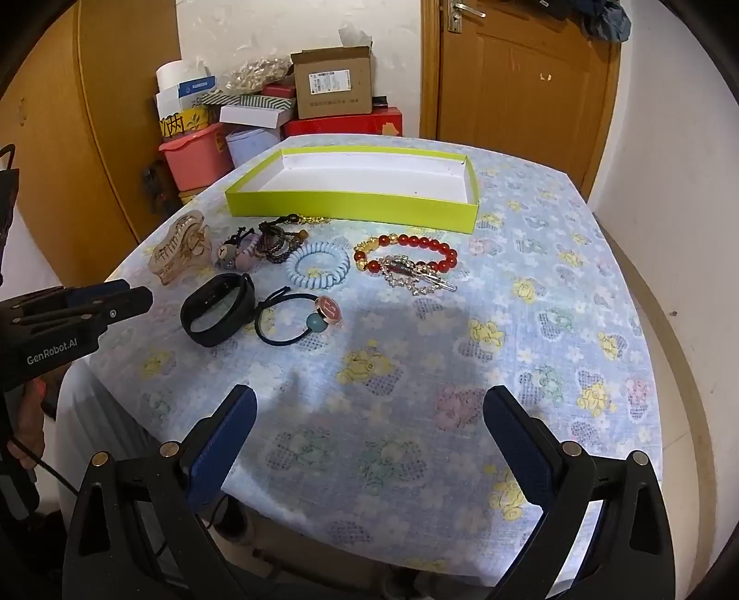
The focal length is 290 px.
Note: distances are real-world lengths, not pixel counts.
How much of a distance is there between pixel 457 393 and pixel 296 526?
0.382 ft

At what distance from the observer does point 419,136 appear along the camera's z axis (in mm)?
958

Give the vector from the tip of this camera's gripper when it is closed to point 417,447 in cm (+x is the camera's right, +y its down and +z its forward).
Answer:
(2.5, 3.6, 0.7)

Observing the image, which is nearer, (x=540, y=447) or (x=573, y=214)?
(x=540, y=447)

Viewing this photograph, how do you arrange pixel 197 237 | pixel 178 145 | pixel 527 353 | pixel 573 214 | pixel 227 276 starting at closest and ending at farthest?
pixel 527 353
pixel 227 276
pixel 197 237
pixel 573 214
pixel 178 145

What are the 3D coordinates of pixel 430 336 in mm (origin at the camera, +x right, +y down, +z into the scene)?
(41, 18, 183)

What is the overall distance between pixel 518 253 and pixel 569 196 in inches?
9.02

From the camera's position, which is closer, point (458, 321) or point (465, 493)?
point (465, 493)

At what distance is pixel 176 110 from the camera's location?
595 mm

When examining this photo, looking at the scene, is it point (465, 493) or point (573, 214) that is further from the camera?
point (573, 214)

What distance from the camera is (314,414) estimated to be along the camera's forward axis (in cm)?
15.0

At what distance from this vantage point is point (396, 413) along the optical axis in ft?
0.491

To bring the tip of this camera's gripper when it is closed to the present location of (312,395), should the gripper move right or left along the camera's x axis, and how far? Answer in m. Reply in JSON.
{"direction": "left", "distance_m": 0.033}

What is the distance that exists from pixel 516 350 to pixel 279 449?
0.159m

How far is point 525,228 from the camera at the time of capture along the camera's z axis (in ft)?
0.876

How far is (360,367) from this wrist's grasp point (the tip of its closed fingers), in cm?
4.1

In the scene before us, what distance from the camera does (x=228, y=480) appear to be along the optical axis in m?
0.120

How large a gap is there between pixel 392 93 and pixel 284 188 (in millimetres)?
832

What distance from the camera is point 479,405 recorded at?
0.487ft

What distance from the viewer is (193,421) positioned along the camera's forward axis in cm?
14.1

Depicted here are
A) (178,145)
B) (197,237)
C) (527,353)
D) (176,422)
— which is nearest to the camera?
(176,422)

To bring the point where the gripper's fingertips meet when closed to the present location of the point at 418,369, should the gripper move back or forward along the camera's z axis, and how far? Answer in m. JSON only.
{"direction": "forward", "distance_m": 0.038}

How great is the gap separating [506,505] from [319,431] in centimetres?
10.9

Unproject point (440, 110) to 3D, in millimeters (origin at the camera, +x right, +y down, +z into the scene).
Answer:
(270, -744, 847)

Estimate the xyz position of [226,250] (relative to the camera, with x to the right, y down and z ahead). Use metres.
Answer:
(-0.124, -0.052, 0.223)

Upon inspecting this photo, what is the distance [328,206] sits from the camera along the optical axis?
0.877 ft
